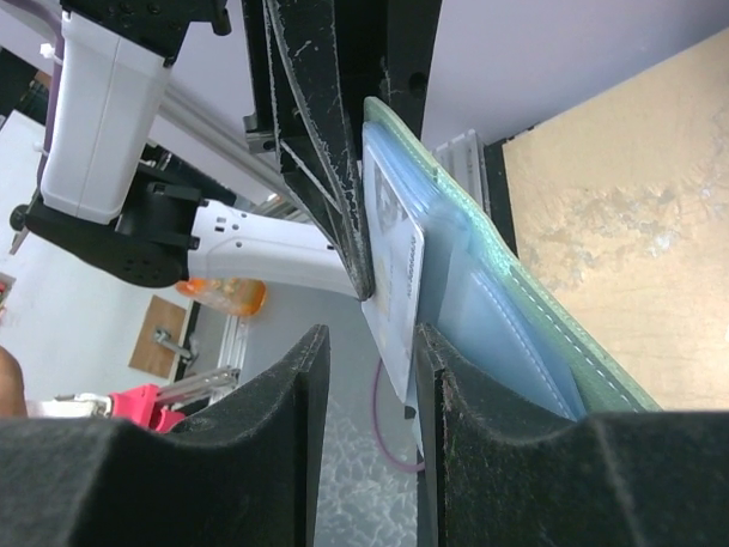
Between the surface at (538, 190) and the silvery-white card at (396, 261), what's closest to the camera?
the silvery-white card at (396, 261)
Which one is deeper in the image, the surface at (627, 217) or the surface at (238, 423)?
the surface at (627, 217)
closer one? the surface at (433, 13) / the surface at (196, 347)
the surface at (433, 13)
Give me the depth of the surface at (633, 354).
43.0 centimetres
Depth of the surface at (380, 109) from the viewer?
16.6 centimetres
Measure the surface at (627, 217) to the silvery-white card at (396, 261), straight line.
43.4 centimetres
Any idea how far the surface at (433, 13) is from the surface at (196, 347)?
281.2 centimetres
